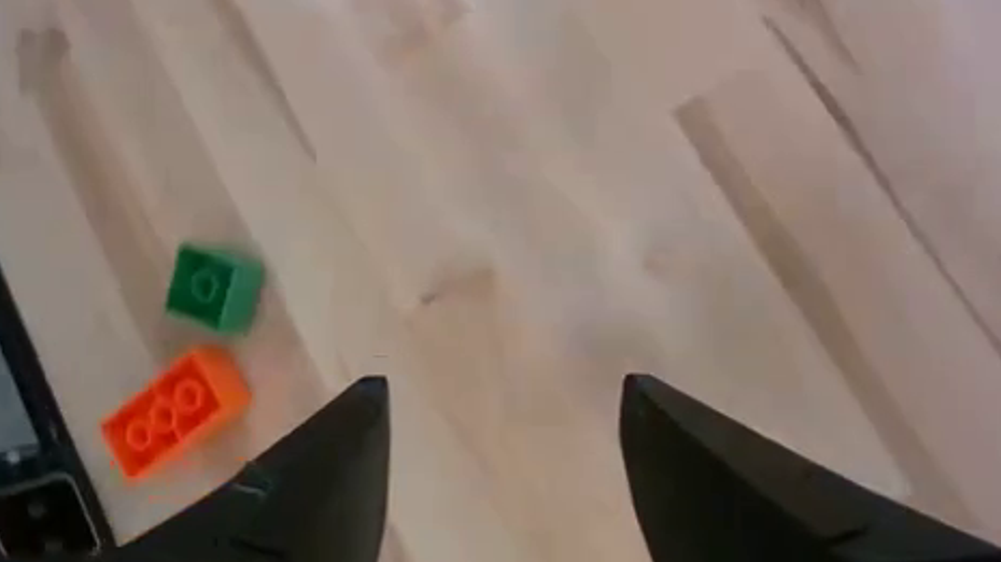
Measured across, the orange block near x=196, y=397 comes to 3.2 centimeters.
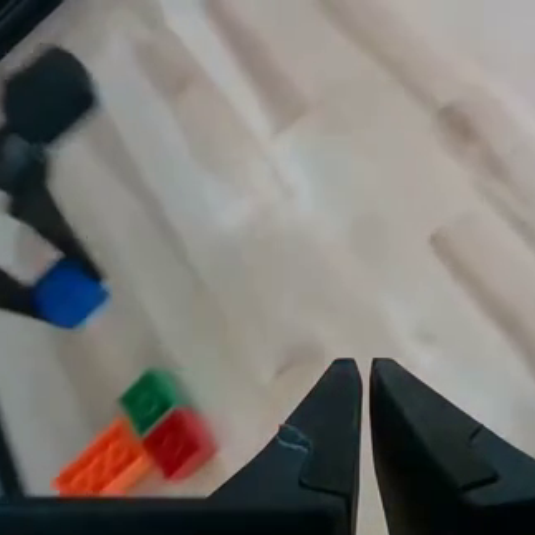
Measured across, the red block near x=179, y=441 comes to 3.4 centimeters.
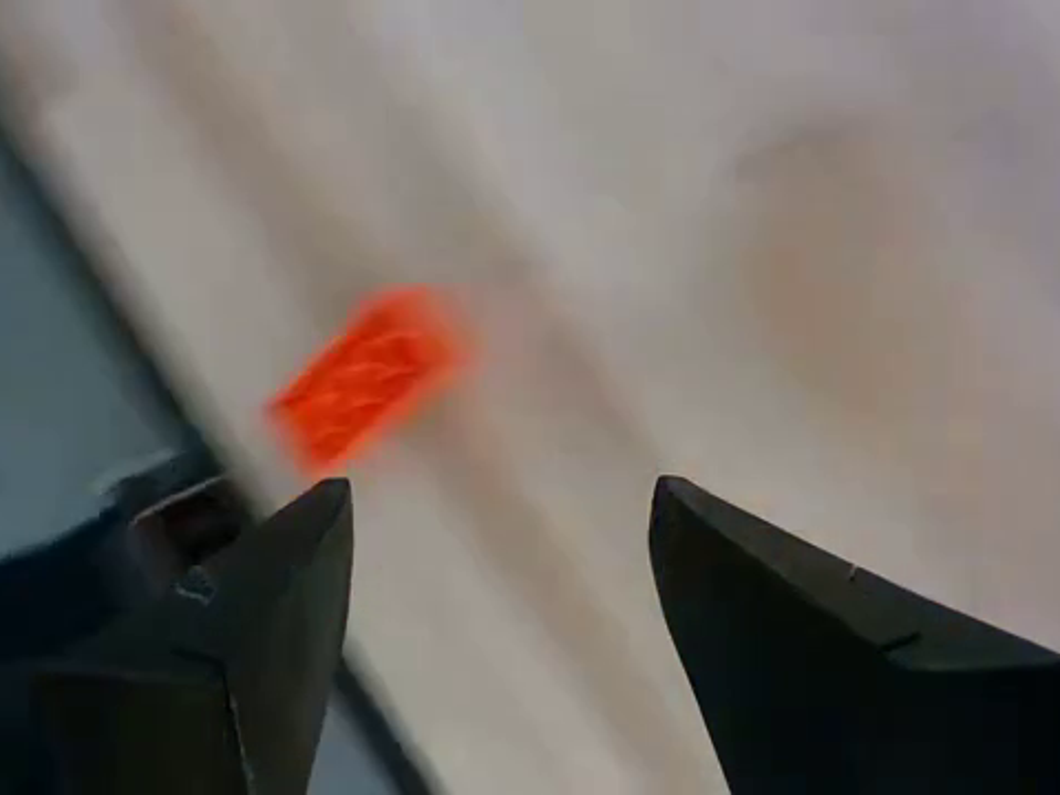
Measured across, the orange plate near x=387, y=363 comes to 3.3 centimeters.
